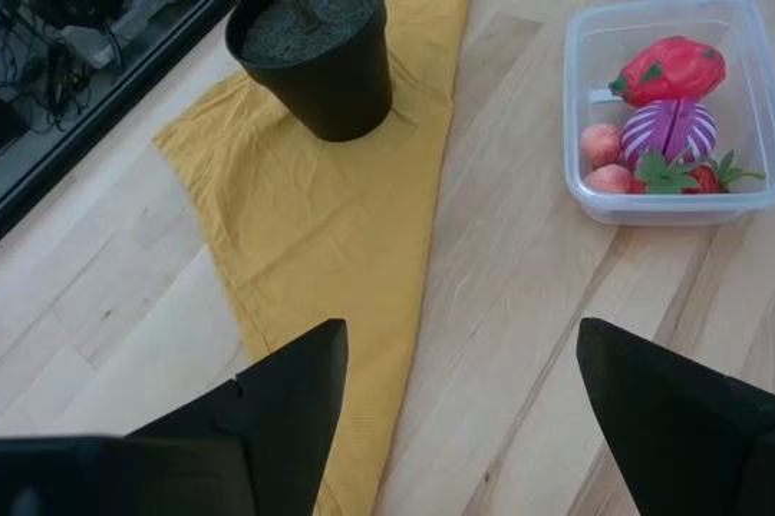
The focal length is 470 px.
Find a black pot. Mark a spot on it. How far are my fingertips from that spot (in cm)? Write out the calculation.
Where the fingertips would meet: at (467, 343), depth ≈ 11.0 cm
Black pot: at (332, 88), depth ≈ 33.2 cm
Ahead = object depth − fingertip depth = 33.2 − 11.0 = 22.2 cm
Right of the fingertips ≈ -7.6 cm
Down from the fingertips ≈ -14.4 cm
Total distance = √(ahead² + right² + down²) = √(22.2² + (-7.6)² + (-14.4)²) = 27.5 cm
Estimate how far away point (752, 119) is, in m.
0.280
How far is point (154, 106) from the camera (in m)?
0.478
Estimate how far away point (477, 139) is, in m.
0.366
